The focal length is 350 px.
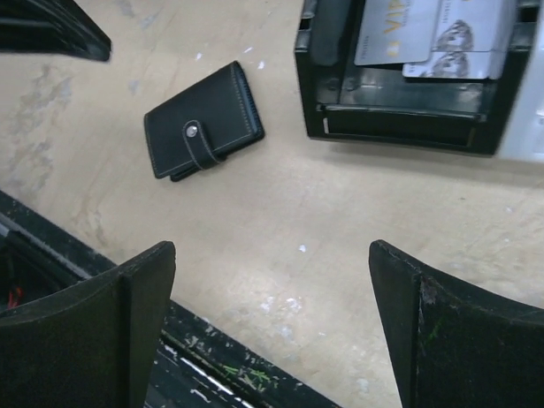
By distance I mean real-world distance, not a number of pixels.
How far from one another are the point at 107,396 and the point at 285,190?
0.708 feet

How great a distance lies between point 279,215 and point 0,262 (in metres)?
0.34

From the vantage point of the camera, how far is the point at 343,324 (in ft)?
0.85

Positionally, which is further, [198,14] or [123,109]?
[123,109]

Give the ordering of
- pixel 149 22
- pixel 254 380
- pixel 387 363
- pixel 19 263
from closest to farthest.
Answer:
pixel 387 363 → pixel 254 380 → pixel 149 22 → pixel 19 263

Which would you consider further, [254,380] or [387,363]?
[254,380]

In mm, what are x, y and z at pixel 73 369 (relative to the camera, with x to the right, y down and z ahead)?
(-43, 36, 74)

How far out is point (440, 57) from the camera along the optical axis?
0.24 metres

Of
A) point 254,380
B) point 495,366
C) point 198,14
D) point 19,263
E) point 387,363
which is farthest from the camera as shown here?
point 19,263

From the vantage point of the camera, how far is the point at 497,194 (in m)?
0.23

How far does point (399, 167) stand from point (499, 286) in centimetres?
10.2

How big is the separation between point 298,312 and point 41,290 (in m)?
0.30

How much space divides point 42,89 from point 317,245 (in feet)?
1.32

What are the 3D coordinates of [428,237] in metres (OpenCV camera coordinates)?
(0.109, 0.023, 0.241)

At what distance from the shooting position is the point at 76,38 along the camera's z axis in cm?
20.7

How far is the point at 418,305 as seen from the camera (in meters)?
0.10

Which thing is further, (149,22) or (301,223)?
(149,22)

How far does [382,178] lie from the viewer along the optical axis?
0.843 ft

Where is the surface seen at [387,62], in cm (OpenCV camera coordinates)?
(8.5, -10.4, 25.5)

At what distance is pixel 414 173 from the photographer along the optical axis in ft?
0.81

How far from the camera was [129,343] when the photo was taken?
102 millimetres

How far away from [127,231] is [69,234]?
0.09 metres

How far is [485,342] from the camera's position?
0.07 meters
